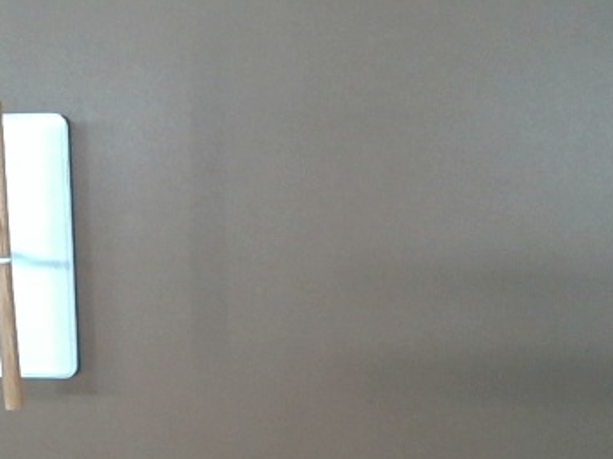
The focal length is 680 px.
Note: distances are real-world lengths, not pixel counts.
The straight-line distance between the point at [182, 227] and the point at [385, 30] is twenty-four centimetres.
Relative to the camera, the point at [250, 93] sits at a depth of sixty centimetres.
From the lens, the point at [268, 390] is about sixty-one centimetres away.
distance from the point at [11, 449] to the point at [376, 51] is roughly fifty centimetres
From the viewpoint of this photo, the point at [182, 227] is sixty centimetres away.
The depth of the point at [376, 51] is sixty centimetres.
